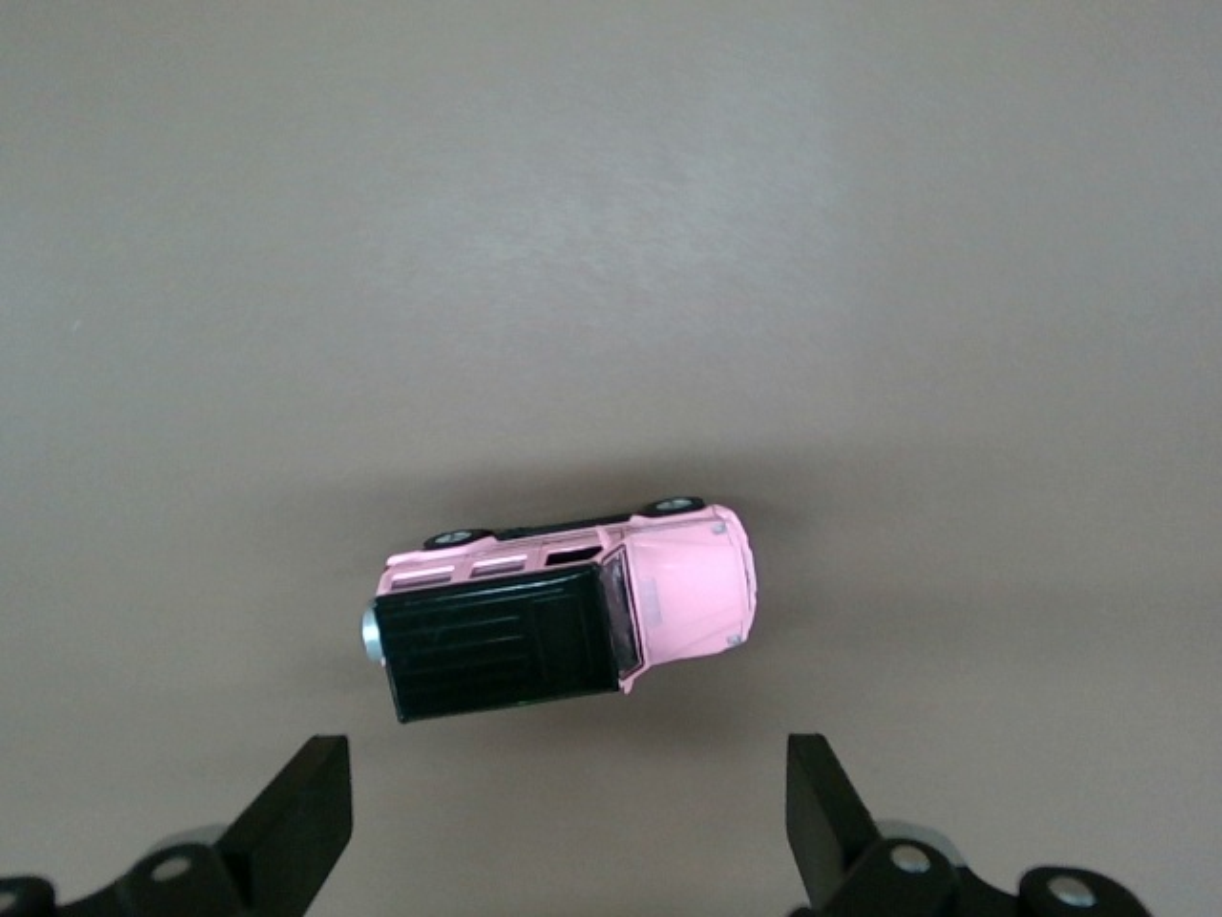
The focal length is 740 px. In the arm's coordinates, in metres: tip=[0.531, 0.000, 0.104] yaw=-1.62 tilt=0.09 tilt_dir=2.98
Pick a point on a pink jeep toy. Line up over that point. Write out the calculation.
Pink jeep toy: at (562, 616)
Spot straight below the gripper: (585, 632)
Gap right in the image: about -0.007 m
Gap up in the image: about 0.006 m
Image right, in the arm's axes = (cos(yaw), sin(yaw)) = (cos(-1.62), sin(-1.62)) = (-0.049, -0.999)
Image up, in the arm's axes = (-sin(yaw), cos(yaw)) = (0.999, -0.049)
Move = gap right * image right + gap up * image up = -0.007 * (-0.049, -0.999) + 0.006 * (0.999, -0.049) = (0.006, 0.007) m
Goal = tip + move = (0.531, 0.000) + (0.006, 0.007) = (0.537, 0.007) m
Distance to move = sqrt(0.006^2 + 0.007^2) = 0.009 m
Lined up to begin with (within 0.02 m)? 0.009 < 0.02, so yes
